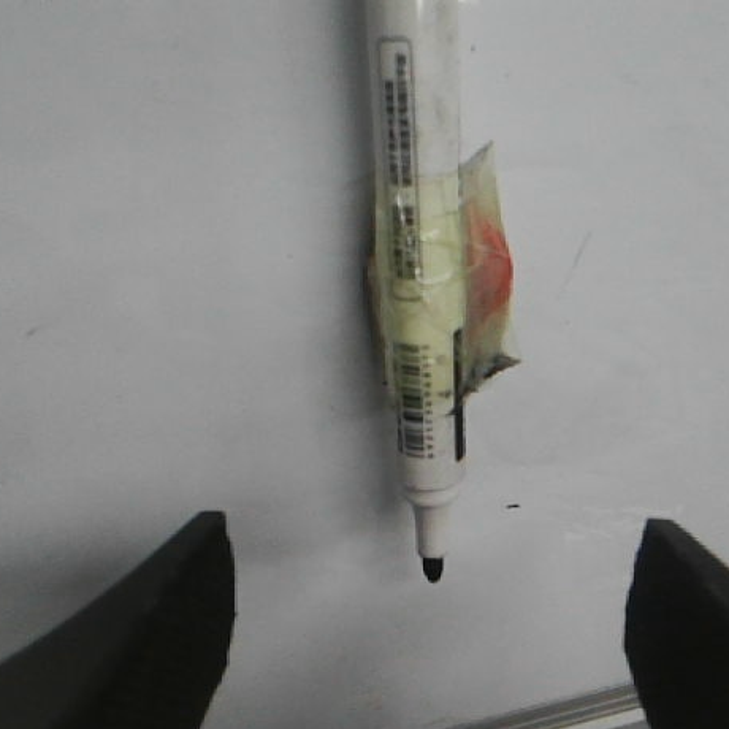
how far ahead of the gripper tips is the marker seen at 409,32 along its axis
38 mm

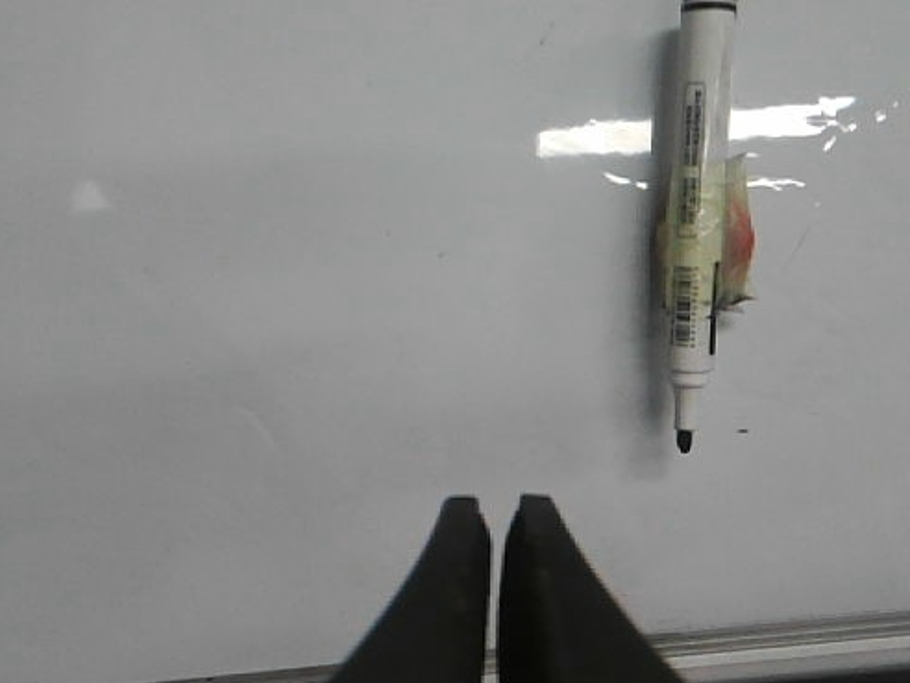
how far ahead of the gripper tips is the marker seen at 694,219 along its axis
152 mm

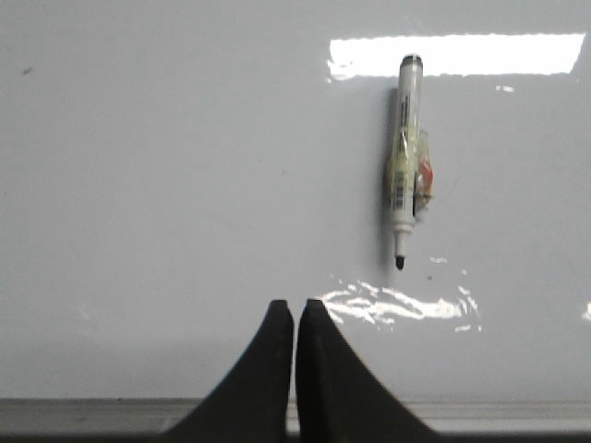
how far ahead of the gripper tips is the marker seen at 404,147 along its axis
175 mm

